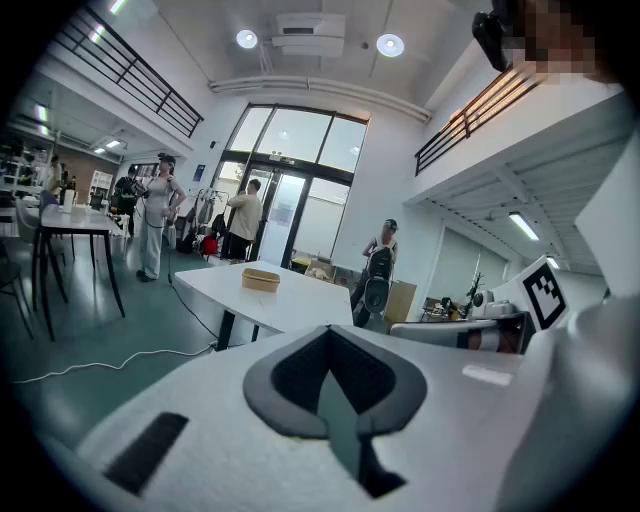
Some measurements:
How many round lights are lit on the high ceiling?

Two.

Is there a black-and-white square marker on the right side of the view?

Yes, a black-and-white patterned marker is on the right.

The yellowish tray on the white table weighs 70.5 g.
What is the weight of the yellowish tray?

70.5 g

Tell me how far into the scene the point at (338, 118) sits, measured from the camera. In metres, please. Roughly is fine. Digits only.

3.1

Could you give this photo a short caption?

A gripper's fisheye view of a bright, high-ceilinged workspace with people standing near tall glass doors.

